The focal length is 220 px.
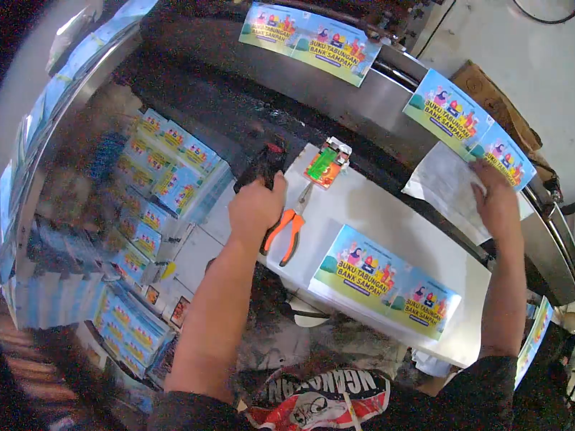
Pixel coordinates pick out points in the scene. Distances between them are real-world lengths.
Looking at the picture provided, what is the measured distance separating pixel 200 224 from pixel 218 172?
0.906 ft

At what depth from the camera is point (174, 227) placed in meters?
0.944

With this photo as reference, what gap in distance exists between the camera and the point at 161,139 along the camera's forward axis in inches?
35.44

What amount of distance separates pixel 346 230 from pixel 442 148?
0.843 ft

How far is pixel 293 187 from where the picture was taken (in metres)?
0.402

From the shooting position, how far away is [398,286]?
0.353 meters

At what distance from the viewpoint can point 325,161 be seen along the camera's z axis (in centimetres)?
40.4

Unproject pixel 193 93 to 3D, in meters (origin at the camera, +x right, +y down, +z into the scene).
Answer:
(-0.484, -0.597, 0.902)

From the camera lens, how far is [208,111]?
3.009ft

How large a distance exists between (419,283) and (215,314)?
0.369 metres

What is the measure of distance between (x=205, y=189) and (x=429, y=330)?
3.162 ft

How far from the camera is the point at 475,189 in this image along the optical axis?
0.893 ft

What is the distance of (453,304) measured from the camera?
13.34 inches

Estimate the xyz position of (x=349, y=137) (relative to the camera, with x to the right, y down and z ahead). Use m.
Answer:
(0.170, -0.221, 0.583)

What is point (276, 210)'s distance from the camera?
0.384m

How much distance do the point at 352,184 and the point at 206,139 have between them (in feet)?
2.518

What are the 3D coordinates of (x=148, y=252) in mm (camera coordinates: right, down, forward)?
(-656, 170, 881)

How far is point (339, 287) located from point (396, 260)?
0.376 ft

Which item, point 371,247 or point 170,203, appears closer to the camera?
point 371,247

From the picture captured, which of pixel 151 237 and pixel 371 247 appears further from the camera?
pixel 151 237
